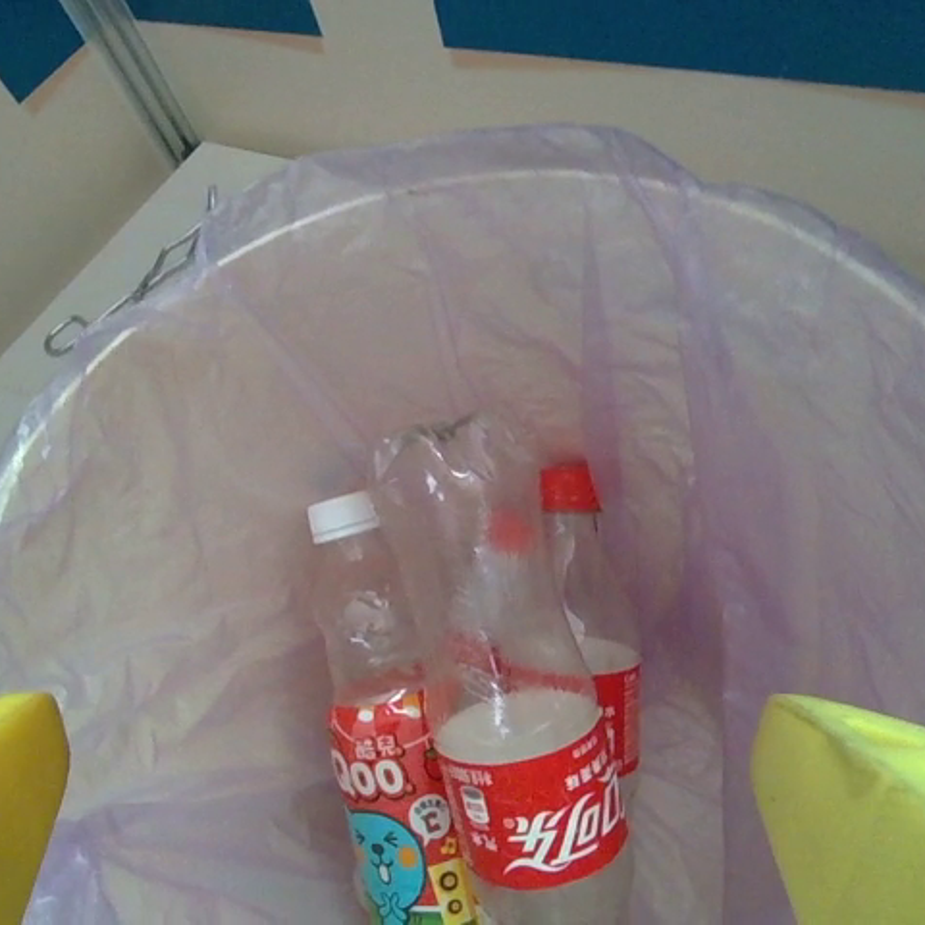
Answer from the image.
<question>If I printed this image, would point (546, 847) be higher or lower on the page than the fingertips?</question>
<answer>Lower</answer>
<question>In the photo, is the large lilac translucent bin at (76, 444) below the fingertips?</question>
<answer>No</answer>
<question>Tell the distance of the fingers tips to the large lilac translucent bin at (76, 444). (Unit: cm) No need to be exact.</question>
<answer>Around 16 centimeters</answer>
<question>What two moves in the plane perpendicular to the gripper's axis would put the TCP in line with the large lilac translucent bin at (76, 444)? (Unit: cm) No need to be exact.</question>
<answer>10 centimeters left; 2 centimeters down</answer>
